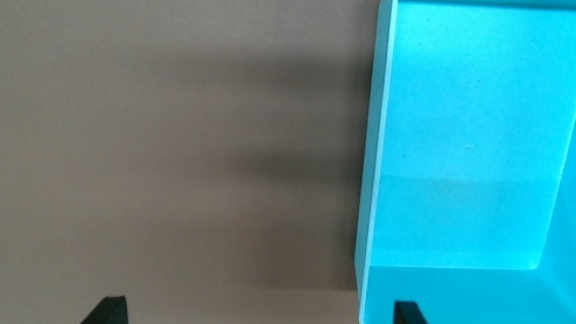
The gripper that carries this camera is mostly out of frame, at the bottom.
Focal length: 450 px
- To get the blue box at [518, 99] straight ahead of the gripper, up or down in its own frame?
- It's up in the gripper's frame.
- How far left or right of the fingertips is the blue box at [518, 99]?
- Looks like 24.9 cm right.
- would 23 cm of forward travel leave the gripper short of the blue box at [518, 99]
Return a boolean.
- True
